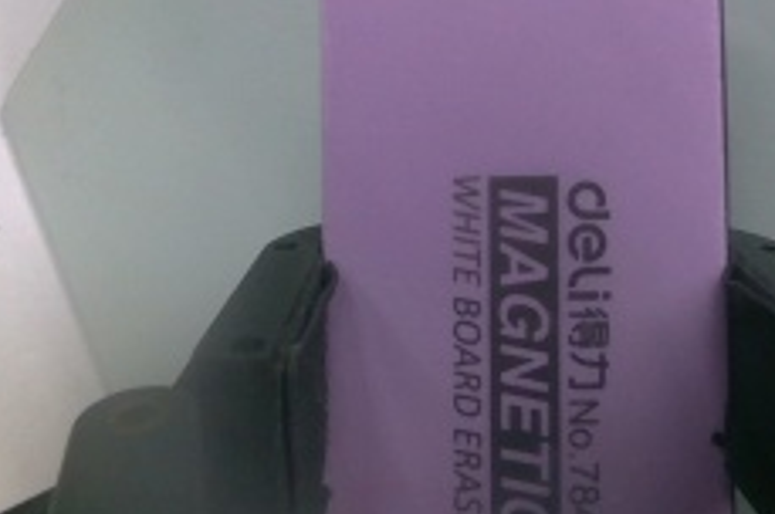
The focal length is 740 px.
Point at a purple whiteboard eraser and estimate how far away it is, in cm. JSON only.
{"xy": [529, 498], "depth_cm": 8.6}
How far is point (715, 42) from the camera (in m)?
0.085
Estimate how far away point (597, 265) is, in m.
0.086
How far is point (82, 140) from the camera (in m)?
0.203
